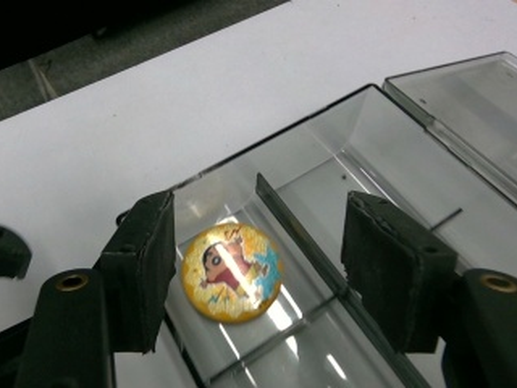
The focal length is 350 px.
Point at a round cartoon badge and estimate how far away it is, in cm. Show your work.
Position in the image: (233, 270)
Opposite edges: (231, 223), (231, 322)
Apparent size = 322 - 223 = 99 px
Physical size ~ 4.2 cm
Depth = focal length * physical size / apparent size = 350 * 4.2 / 99 = 14.8 cm
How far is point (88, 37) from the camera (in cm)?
126.8
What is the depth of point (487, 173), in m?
0.129
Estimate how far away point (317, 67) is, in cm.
22.4
